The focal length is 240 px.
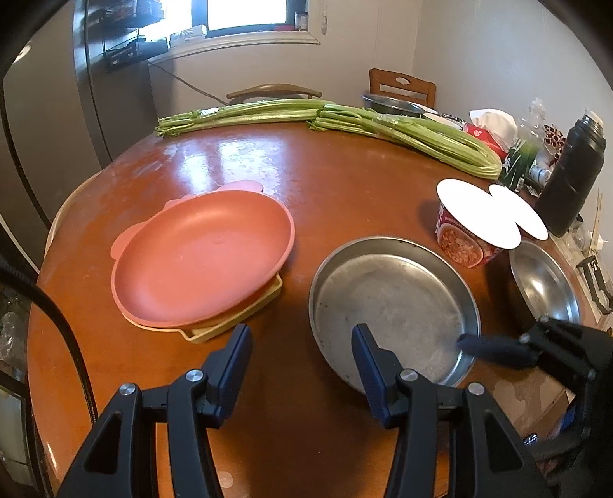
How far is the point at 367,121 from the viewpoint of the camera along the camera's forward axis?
1.371 ft

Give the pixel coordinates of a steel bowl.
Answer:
(547, 284)

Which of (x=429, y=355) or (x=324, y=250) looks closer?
(x=429, y=355)

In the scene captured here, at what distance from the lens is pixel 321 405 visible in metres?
0.127

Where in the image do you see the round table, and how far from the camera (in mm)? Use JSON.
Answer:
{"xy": [345, 182], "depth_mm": 303}

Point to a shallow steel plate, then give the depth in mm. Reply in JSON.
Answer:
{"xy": [392, 303], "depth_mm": 167}

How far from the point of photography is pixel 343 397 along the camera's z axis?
131 mm

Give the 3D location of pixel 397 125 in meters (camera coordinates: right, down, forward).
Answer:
(0.173, -0.241, 0.392)

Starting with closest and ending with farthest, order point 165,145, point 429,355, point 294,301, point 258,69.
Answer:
point 429,355 < point 294,301 < point 165,145 < point 258,69

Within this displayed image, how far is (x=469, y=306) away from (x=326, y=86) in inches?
54.57

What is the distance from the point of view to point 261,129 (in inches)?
17.27

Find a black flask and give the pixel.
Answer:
[574,174]

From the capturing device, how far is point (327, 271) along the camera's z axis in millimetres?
172

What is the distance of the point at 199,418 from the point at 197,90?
56.16 inches

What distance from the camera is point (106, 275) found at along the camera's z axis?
0.595ft

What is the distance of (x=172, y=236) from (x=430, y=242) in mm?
262

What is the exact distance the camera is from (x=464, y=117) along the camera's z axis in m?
0.867

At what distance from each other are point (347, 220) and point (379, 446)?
20.9 centimetres

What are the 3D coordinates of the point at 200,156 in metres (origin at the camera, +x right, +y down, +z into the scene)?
(-0.177, -0.159, 0.354)

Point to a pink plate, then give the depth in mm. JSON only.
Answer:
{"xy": [201, 260], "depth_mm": 184}

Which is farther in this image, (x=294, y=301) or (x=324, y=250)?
(x=324, y=250)

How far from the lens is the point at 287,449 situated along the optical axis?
105mm

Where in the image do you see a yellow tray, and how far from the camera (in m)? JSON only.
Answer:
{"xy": [215, 329], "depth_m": 0.131}
